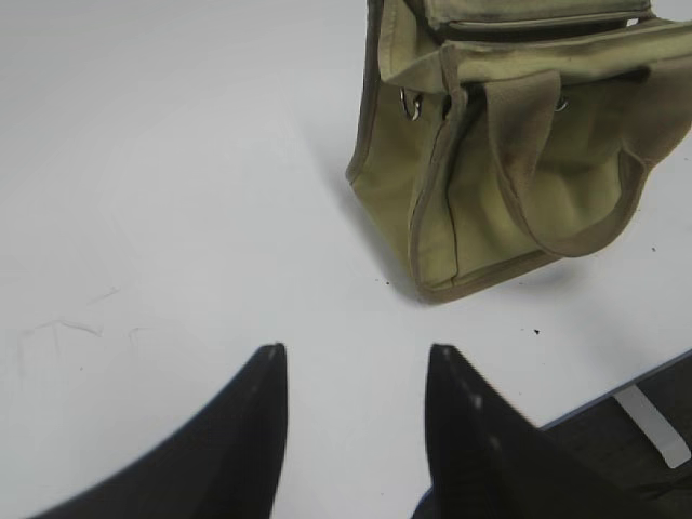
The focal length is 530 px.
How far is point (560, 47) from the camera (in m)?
0.267
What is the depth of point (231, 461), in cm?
7.4
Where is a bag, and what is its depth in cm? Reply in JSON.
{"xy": [487, 195], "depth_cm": 33.3}
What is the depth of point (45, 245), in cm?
36.6
